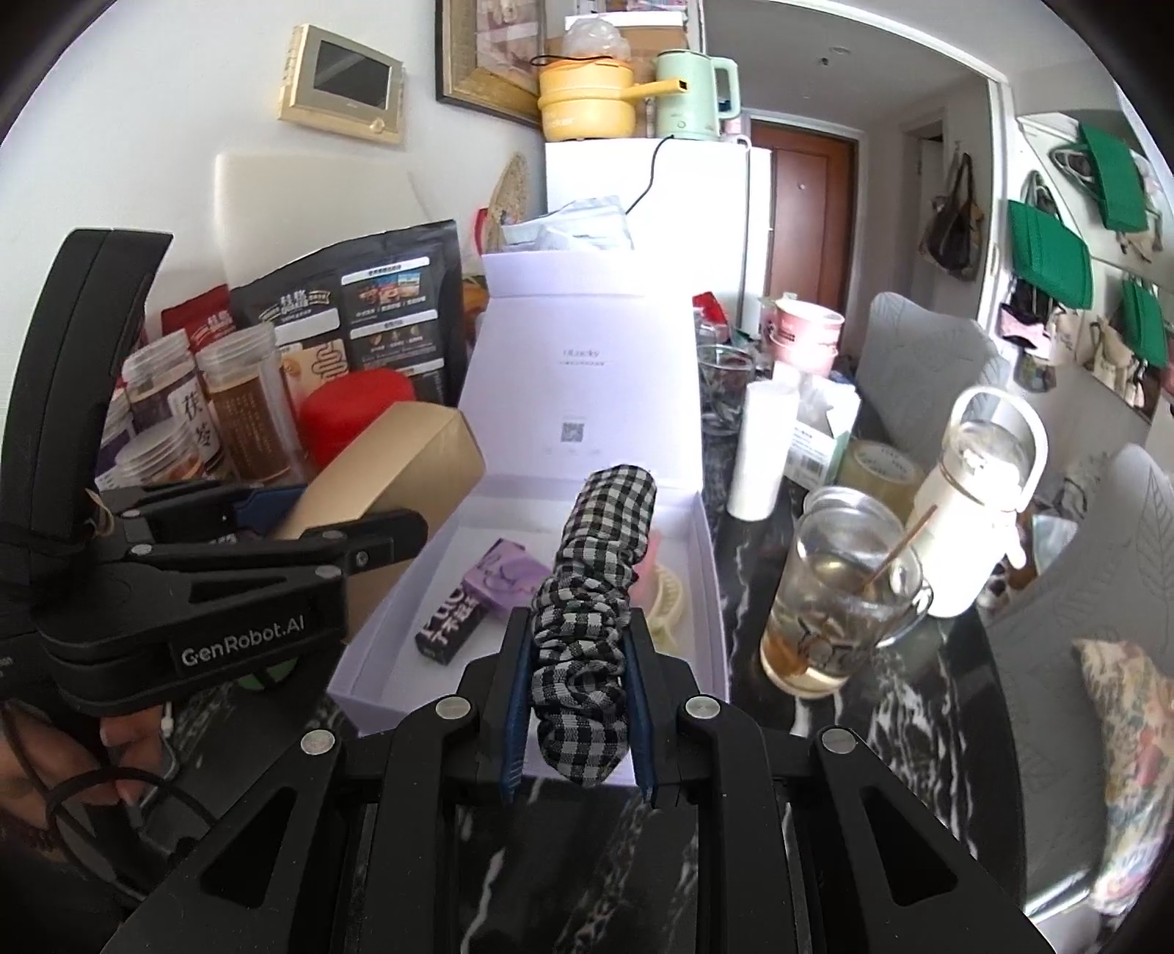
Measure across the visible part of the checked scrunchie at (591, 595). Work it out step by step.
Real size ≈ 2.3 cm
Opposite edges: (531, 617), (623, 627)
Size in the image = sqrt((623 - 531)^2 + (627 - 617)^2) = 93 px
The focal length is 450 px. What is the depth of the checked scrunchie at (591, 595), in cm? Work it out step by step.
Depth = focal length * real size / size in the image = 450 * 2.3 / 93 = 11.1 cm
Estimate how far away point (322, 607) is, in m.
0.096
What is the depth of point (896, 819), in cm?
4.3
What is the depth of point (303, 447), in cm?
28.7
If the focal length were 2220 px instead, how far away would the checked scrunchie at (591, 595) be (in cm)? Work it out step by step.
Depth = focal length * real size / size in the image = 2220 * 2.3 / 93 = 54.9 cm
